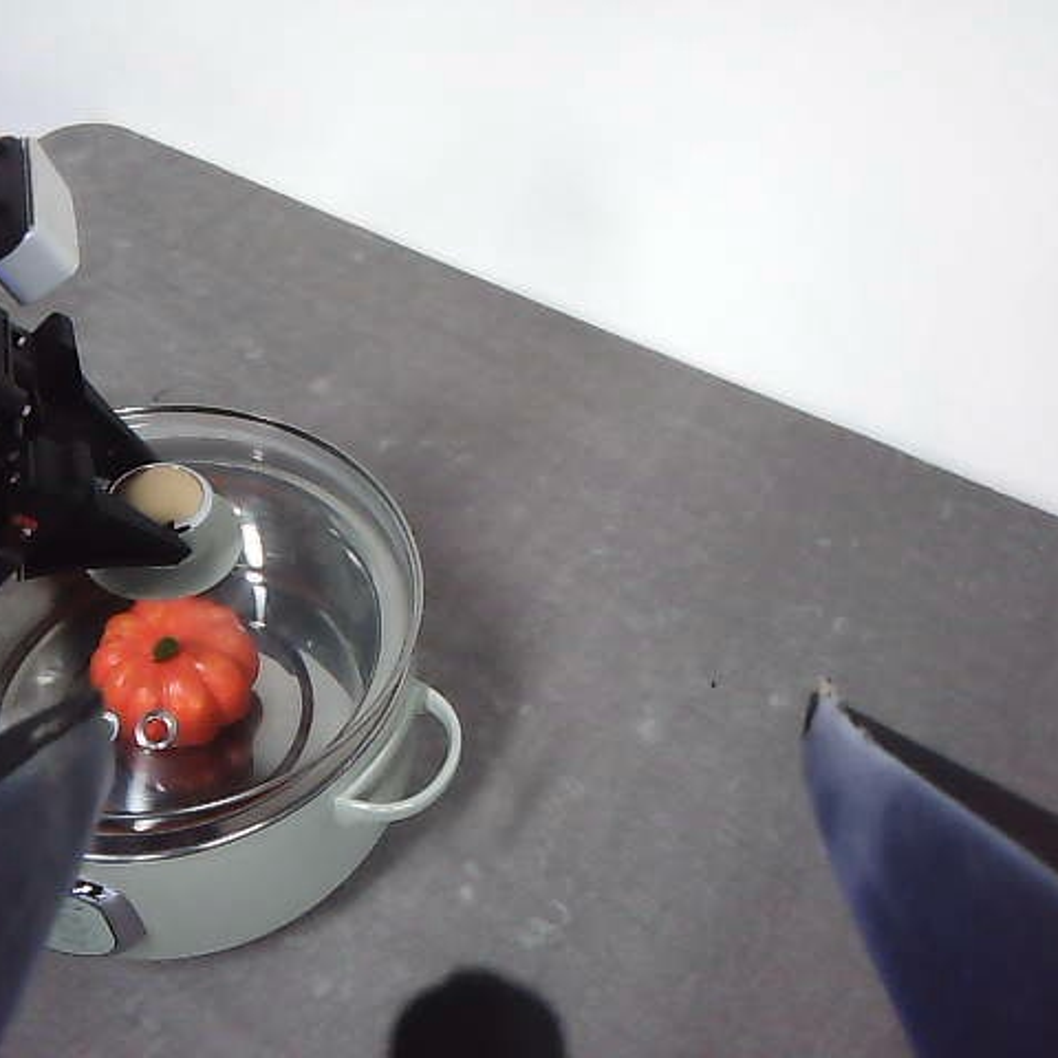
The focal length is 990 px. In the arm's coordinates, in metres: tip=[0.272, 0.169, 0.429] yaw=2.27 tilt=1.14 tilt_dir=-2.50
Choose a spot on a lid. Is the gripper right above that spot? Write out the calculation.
Lid: pixel (336, 554)
Where the gripper would land: below the image
Offset right in the image ≈ -0.029 m
Offset up in the image ≈ 0.287 m
Image right, in the arm's axes = (cos(yaw), sin(yaw)) = (cos(2.27), sin(2.27)) = (-0.644, 0.765)
Image up, in the arm's axes = (-sin(yaw), cos(yaw)) = (-0.765, -0.644)
Move = offset right * image right + offset up * image up = -0.029 * (-0.644, 0.765) + 0.287 * (-0.765, -0.644) = (-0.201, -0.207) m
New position = tip + move = (0.272, 0.169) + (-0.201, -0.207) = (0.071, -0.038) m
Distance to move = sqrt((-0.201)^2 + (-0.207)^2) = 0.289 m
Lined up (within 0.02 m)? 0.289 >= 0.02, so no
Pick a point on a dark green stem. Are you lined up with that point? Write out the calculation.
Dark green stem: pixel (164, 649)
Where the gripper would land: below the image
Offset right in the image ≈ -0.104 m
Offset up in the image ≈ 0.213 m
Image right, in the arm's axes = (cos(yaw), sin(yaw)) = (cos(2.27), sin(2.27)) = (-0.644, 0.765)
Image up, in the arm's axes = (-sin(yaw), cos(yaw)) = (-0.765, -0.644)
Move = offset right * image right + offset up * image up = -0.104 * (-0.644, 0.765) + 0.213 * (-0.765, -0.644) = (-0.096, -0.217) m
New position = tip + move = (0.272, 0.169) + (-0.096, -0.217) = (0.176, -0.048) m
Distance to move = sqrt((-0.096)^2 + (-0.217)^2) = 0.237 m
Lined up (within 0.02 m)? 0.237 >= 0.02, so no
